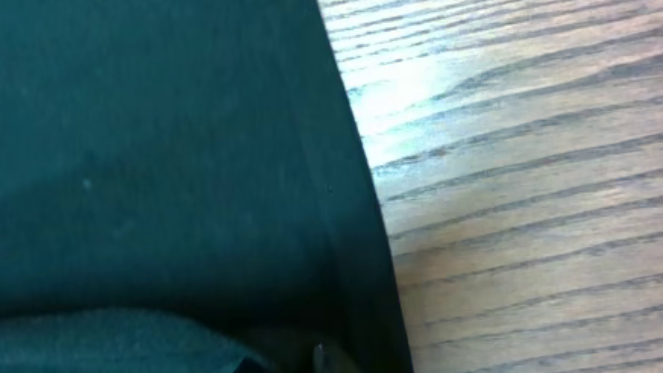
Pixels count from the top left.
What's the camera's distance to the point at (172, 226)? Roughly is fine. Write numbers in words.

Seventeen centimetres

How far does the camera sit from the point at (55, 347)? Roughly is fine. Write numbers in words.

Seventeen centimetres

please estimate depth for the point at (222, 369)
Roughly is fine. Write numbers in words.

Seventeen centimetres

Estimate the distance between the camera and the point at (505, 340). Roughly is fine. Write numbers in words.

Sixteen centimetres

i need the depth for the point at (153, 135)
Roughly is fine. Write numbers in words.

Seventeen centimetres

